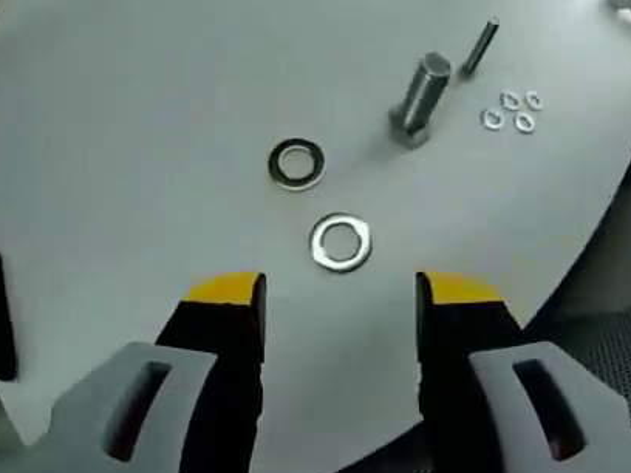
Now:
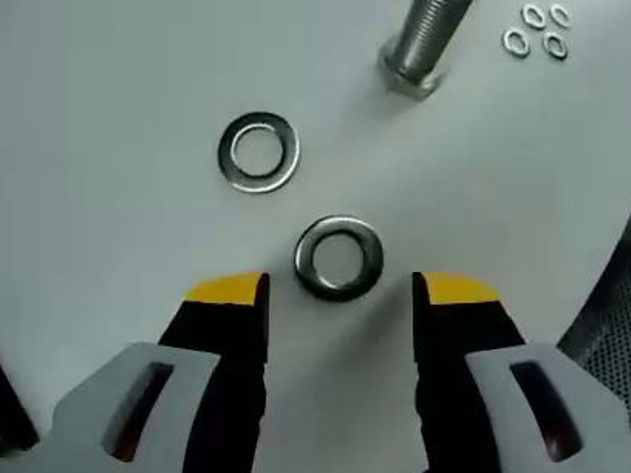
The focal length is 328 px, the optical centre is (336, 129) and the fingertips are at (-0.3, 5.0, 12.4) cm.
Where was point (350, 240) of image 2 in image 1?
[351, 231]
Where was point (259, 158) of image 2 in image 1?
[297, 168]
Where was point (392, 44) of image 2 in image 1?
[397, 107]
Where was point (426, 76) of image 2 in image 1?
[417, 132]
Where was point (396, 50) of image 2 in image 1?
[399, 112]
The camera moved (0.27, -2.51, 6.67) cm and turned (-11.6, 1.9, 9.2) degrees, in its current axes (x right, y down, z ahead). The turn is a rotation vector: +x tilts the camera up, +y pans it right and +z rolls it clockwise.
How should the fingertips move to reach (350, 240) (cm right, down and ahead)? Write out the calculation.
Match in image 1: (351, 231)
Lens distortion: small
With the camera's turn undone = (351, 231) rotated by (11.6, -1.9, -9.2) degrees = (350, 159)
Disparity in y = 159 − 240 = -81 px
Pixels from centre = 159 − 129 = 30 px
Depth = (focal length × move down − pixels from centre × move ahead) / disparity = (328 × (-2.51) − 30 × 6.67) / (-81) = (-823.28 − 200.1) / (-81) = -1023.38 / (-81) = 12.6 cm
Right of the camera = (x − centre x) × depth / focal length = (350 − 336) × 12.6 / 328 = 0.5 cm
Down from the camera = (y − centre y) × depth / focal length = (240 − 129) × 12.6 / 328 = 4.3 cm
Offset = (right, down, depth) − fingertips = (0.5, 4.3, 12.6) − (-0.3, 5.0, 12.4) = (0.8, -0.7, 0.2) cm
Is that point where the fingertips would close? yes
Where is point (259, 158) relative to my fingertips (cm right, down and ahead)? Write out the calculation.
Match in image 1: (297, 168)
Lens distortion: small
With the camera's turn undone = (297, 168) rotated by (11.6, -1.9, -9.2) degrees = (288, 108)
Disparity in y = 108 − 158 = -50 px
Pixels from centre = 108 − 129 = -21 px
Depth = (focal length × move down − pixels from centre × move ahead) / disparity = (328 × (-2.51) − (-21) × 6.67) / (-50) = (-823.28 − (-140.07)) / (-50) = -683.21 / (-50) = 13.7 cm
Right of the camera = (x − centre x) × depth / focal length = (259 − 336) × 13.7 / 328 = -3.2 cm
Down from the camera = (y − centre y) × depth / focal length = (158 − 129) × 13.7 / 328 = 1.2 cm
Offset = (right, down, depth) − fingertips = (-3.2, 1.2, 13.7) − (-0.3, 5.0, 12.4) = (-2.9, -3.8, 1.3) cm
Is that point where the fingertips would close? no
